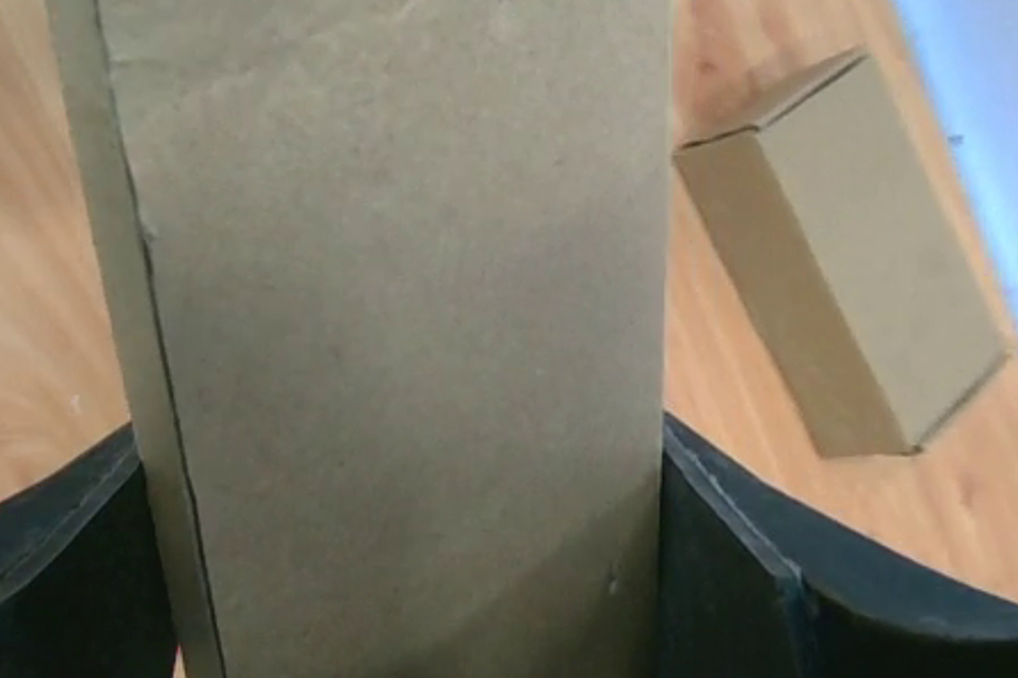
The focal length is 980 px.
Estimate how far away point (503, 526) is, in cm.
10.4
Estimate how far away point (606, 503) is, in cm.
11.0
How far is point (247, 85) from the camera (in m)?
0.082
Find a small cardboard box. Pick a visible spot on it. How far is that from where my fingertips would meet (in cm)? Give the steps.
Where the fingertips would meet: at (368, 426), depth ≈ 14.9 cm
Small cardboard box: at (831, 233), depth ≈ 46.3 cm
Forward = object depth − fingertip depth = 46.3 − 14.9 = 31.4 cm
Right of the fingertips ≈ 20.7 cm
Down from the fingertips ≈ -5.3 cm
Straight-line distance = √(forward² + right² + down²) = √(31.4² + 20.7² + (-5.3)²) = 38.0 cm
